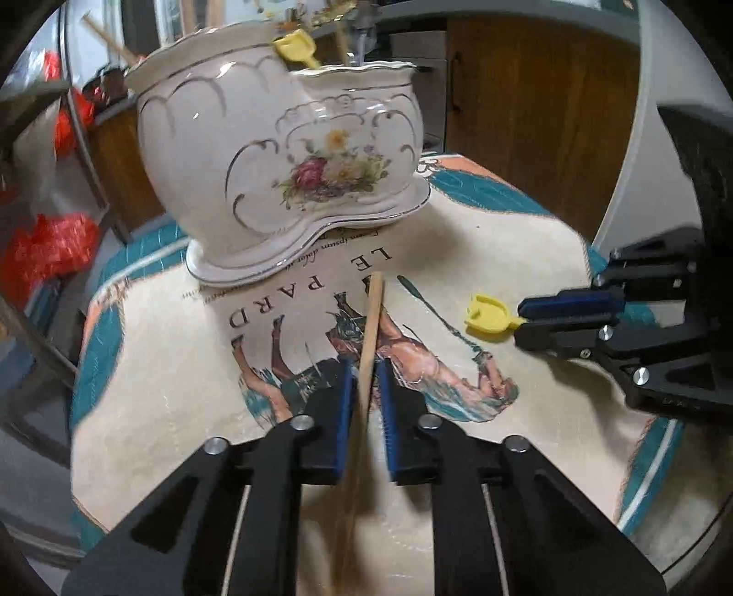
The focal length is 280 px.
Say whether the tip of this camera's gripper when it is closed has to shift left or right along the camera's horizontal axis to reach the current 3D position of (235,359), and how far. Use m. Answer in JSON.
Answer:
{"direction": "left", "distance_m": 0.068}

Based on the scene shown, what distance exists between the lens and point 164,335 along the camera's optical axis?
14.9 cm

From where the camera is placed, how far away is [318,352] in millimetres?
139

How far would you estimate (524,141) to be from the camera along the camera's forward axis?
405 millimetres

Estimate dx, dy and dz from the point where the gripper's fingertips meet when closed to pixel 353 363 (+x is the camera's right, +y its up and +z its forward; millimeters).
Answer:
(-4, 5, 2)

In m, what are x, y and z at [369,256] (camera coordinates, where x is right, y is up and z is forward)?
(0.005, 0.029, 0.186)

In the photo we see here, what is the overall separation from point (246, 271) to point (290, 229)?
0.036m

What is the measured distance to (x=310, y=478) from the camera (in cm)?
6.5

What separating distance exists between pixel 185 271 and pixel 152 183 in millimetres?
92

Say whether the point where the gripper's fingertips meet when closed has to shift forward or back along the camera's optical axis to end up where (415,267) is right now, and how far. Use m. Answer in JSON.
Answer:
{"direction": "forward", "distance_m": 0.045}

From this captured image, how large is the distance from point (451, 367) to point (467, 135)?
588mm

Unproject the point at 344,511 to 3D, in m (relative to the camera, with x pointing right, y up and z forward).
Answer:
(-0.007, -0.082, 0.088)

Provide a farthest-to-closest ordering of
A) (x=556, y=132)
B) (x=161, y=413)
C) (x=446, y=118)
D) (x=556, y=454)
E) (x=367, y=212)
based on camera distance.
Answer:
(x=446, y=118) > (x=556, y=132) > (x=367, y=212) > (x=161, y=413) > (x=556, y=454)

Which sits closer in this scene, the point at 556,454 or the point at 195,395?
the point at 556,454

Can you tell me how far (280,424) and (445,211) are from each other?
20.1 centimetres

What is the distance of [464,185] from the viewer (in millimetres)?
246

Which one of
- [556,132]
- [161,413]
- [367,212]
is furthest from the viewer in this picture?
[556,132]

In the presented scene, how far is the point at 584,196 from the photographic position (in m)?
0.350

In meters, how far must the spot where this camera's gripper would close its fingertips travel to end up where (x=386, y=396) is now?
0.034

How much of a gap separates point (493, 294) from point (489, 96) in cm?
50.4

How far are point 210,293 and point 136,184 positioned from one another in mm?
1465

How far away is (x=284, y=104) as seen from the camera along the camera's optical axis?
106mm

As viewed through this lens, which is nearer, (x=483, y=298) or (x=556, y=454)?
(x=556, y=454)

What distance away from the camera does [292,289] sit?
0.168 m

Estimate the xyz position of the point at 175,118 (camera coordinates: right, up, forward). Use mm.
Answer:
(-79, 77, 81)

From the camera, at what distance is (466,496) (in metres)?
0.049

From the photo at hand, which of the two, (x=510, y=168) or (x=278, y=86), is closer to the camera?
(x=278, y=86)
